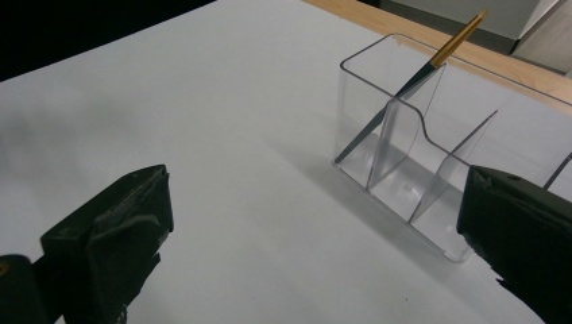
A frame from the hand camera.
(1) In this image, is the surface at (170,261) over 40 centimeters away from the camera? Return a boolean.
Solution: False
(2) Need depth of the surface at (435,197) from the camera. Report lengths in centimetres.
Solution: 18.9
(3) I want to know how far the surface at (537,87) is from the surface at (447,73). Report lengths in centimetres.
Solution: 24.4
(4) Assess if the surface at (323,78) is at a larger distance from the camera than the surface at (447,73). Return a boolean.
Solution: True
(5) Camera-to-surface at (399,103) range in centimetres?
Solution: 16.4
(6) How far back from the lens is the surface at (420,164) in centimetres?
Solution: 18.1
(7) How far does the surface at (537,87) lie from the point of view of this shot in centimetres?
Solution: 34.5
